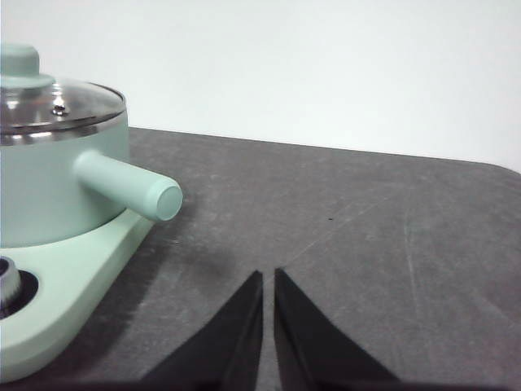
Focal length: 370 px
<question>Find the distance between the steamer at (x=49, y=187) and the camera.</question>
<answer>10.5 inches</answer>
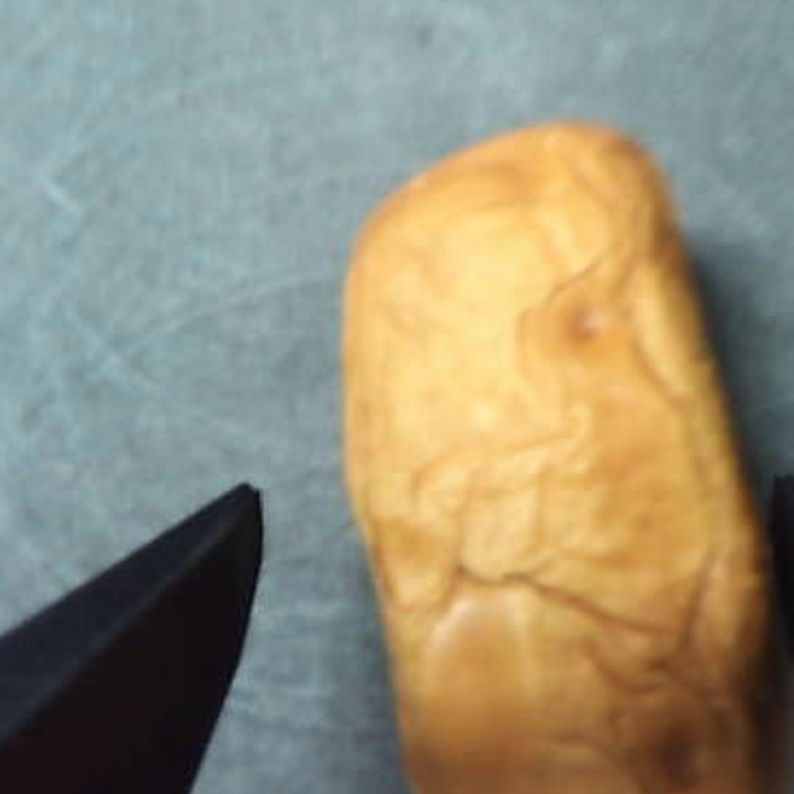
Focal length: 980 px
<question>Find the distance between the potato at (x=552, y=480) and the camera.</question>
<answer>4.1 inches</answer>
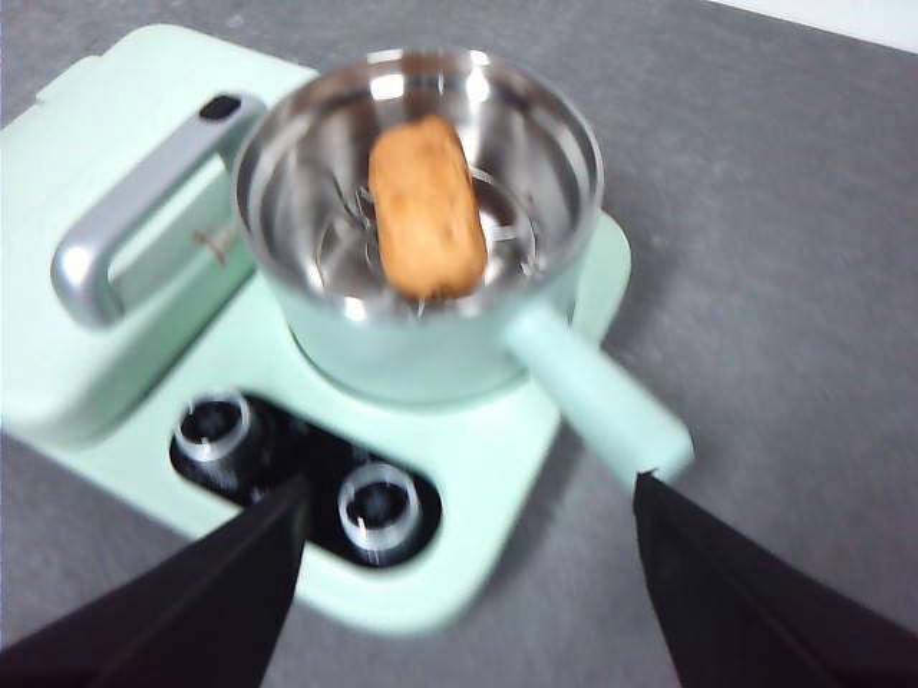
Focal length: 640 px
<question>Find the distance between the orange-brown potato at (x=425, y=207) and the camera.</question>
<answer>10.6 inches</answer>
